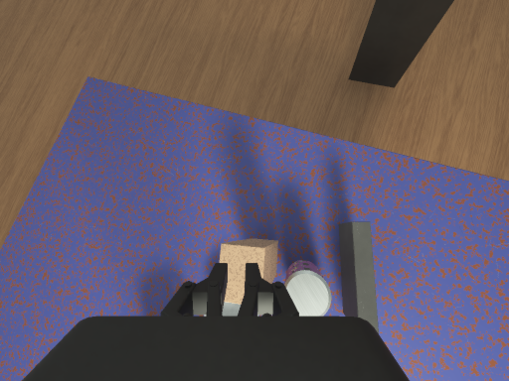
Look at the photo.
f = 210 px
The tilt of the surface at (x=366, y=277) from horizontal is 0 degrees.
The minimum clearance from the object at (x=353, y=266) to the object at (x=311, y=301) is 0.036 m.
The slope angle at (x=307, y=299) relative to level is 0 degrees.
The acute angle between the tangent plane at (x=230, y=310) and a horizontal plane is 0 degrees.
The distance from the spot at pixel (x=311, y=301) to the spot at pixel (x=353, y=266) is 0.082 m.
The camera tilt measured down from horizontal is 74 degrees.
